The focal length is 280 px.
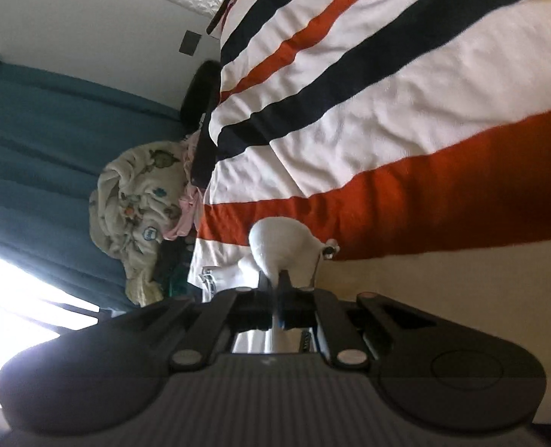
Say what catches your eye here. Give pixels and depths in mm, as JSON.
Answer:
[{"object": "teal curtain", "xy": [38, 133], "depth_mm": 1325}, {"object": "cream blanket", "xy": [140, 205], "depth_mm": 1319}, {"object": "striped cover", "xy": [399, 107], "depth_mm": 247}]

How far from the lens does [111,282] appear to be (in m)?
1.449

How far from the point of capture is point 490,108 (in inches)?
6.21

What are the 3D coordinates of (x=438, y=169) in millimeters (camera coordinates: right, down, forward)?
(135, -43, 203)

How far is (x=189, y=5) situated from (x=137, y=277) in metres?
1.363

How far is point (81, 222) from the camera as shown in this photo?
1.451 metres

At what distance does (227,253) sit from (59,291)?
164.5 cm

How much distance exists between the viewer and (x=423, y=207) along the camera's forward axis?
0.211 m

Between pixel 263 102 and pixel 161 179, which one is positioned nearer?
pixel 263 102

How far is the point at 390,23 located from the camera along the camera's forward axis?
26.4 centimetres

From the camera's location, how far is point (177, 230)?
127.9 centimetres

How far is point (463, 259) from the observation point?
17.1 centimetres

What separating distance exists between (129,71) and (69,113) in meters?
0.534

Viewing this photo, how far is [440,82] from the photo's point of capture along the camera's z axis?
0.666 feet

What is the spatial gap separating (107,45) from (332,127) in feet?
5.278

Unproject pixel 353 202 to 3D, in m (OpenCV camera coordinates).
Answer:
(0.083, -0.022, 0.290)

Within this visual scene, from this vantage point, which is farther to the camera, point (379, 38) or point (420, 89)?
point (379, 38)

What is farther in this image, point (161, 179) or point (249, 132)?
point (161, 179)
